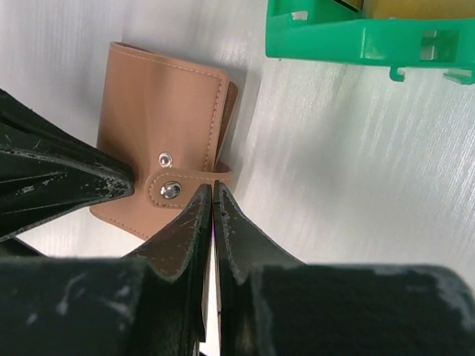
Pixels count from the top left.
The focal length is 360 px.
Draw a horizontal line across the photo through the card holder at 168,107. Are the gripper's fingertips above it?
no
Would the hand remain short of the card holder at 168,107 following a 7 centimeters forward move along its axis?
no
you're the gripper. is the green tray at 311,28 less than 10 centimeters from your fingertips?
yes
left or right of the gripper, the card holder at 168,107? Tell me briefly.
left
